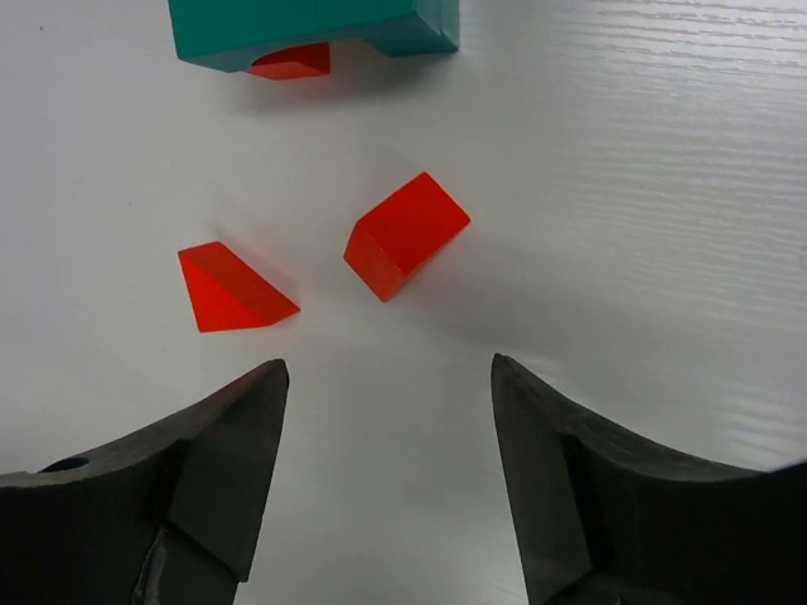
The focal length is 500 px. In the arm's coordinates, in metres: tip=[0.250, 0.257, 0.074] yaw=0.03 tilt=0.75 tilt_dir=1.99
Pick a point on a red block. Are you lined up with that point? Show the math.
Red block: at (399, 236)
Going straight down, the gripper lands at: (435, 331)
Offset right in the image ≈ -0.006 m
Offset up in the image ≈ 0.038 m
Image right, in the arm's axes = (cos(yaw), sin(yaw)) = (cos(0.03), sin(0.03)) = (1.000, 0.030)
Image up, in the arm's axes = (-sin(yaw), cos(yaw)) = (-0.030, 1.000)
Move = offset right * image right + offset up * image up = -0.006 * (1.000, 0.030) + 0.038 * (-0.030, 1.000) = (-0.007, 0.038) m
Goal = tip + move = (0.250, 0.257) + (-0.007, 0.038) = (0.243, 0.295) m
Distance to move = sqrt((-0.007)^2 + 0.038^2) = 0.039 m
Lined up (within 0.02 m)? 0.039 >= 0.02, so no
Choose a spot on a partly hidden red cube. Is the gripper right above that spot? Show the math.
Partly hidden red cube: at (300, 62)
Going straight down, the gripper lands at: (435, 331)
Offset right in the image ≈ -0.036 m
Offset up in the image ≈ 0.095 m
Image right, in the arm's axes = (cos(yaw), sin(yaw)) = (cos(0.03), sin(0.03)) = (1.000, 0.030)
Image up, in the arm's axes = (-sin(yaw), cos(yaw)) = (-0.030, 1.000)
Move = offset right * image right + offset up * image up = -0.036 * (1.000, 0.030) + 0.095 * (-0.030, 1.000) = (-0.039, 0.094) m
Goal = tip + move = (0.250, 0.257) + (-0.039, 0.094) = (0.211, 0.351) m
Distance to move = sqrt((-0.039)^2 + 0.094^2) = 0.102 m
Lined up (within 0.02 m)? 0.102 >= 0.02, so no
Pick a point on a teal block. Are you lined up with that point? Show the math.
Teal block: at (220, 34)
Going straight down, the gripper lands at: (435, 331)
Offset right in the image ≈ -0.046 m
Offset up in the image ≈ 0.097 m
Image right, in the arm's axes = (cos(yaw), sin(yaw)) = (cos(0.03), sin(0.03)) = (1.000, 0.030)
Image up, in the arm's axes = (-sin(yaw), cos(yaw)) = (-0.030, 1.000)
Move = offset right * image right + offset up * image up = -0.046 * (1.000, 0.030) + 0.097 * (-0.030, 1.000) = (-0.049, 0.096) m
Goal = tip + move = (0.250, 0.257) + (-0.049, 0.096) = (0.201, 0.353) m
Distance to move = sqrt((-0.049)^2 + 0.096^2) = 0.108 m
Lined up (within 0.02 m)? 0.108 >= 0.02, so no
